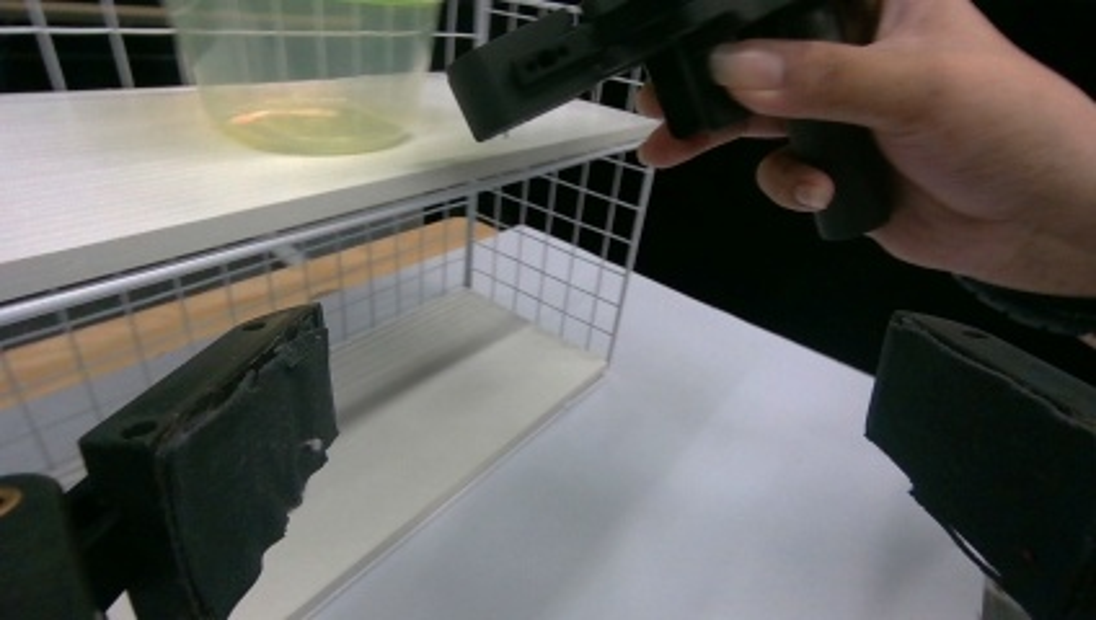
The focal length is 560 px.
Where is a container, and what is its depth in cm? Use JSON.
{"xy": [303, 78], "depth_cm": 18.6}
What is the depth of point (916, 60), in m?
0.158
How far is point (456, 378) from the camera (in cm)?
39.6
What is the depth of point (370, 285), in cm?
50.1
